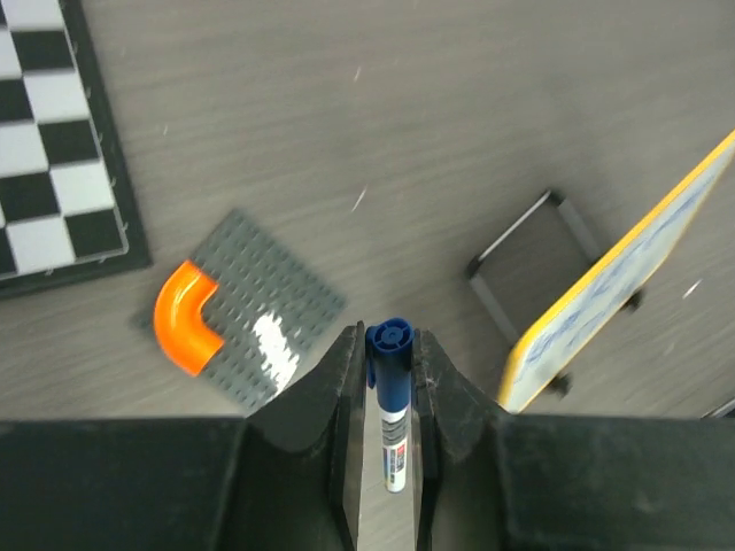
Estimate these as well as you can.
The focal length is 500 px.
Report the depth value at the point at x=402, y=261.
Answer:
481 mm
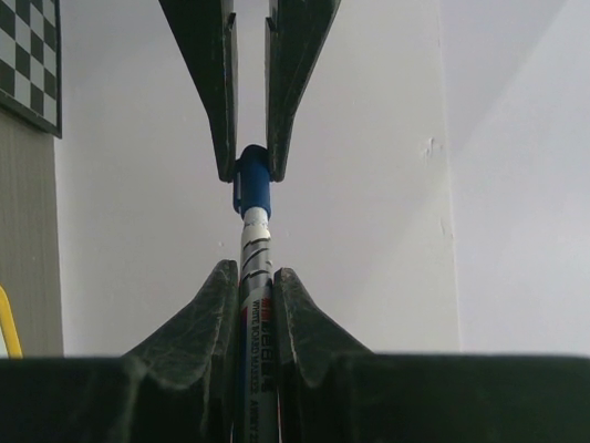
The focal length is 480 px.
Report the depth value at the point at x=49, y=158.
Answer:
655 mm
